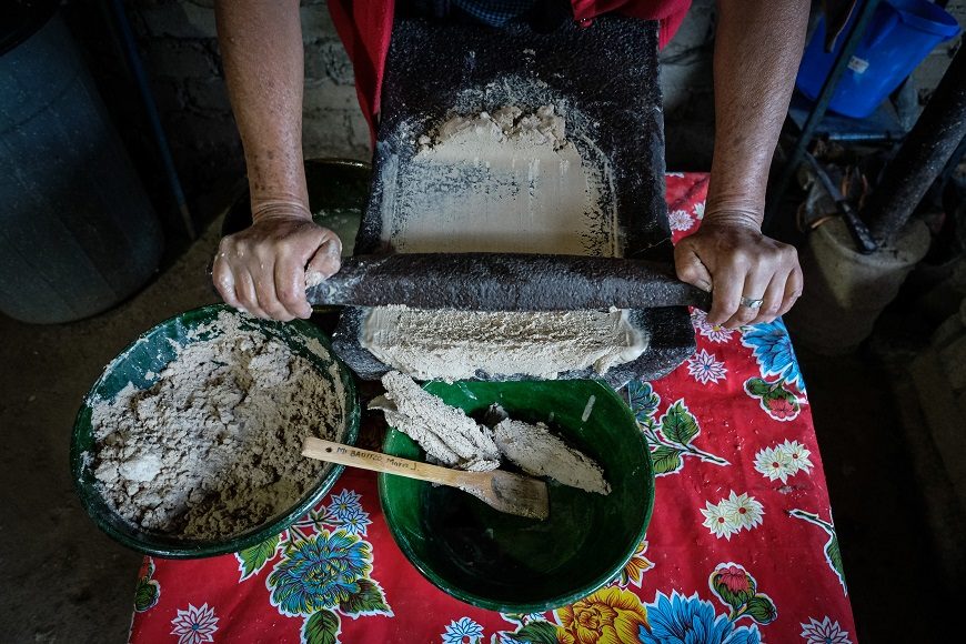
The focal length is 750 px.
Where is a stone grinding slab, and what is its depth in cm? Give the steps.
Pixel: (596, 127)
Endpoints: (393, 30), (693, 333)
Size in pixels = √((693 − 393)² + (333 − 30)²) = 426 px
Actual size ≈ 41.3 cm
Depth = focal length × actual size ÷ size in pixels = 750 × 41.3 ÷ 426 = 72.7 cm
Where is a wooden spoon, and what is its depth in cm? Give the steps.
Pixel: (473, 483)
Endpoints: (302, 443), (549, 503)
Size in pixels = √((549 − 302)² + (503 − 443)²) = 254 px
Actual size ≈ 20.6 cm
Depth = focal length × actual size ÷ size in pixels = 750 × 20.6 ÷ 254 = 60.8 cm
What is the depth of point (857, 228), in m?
1.027
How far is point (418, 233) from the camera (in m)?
0.646
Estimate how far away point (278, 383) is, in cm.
66.4
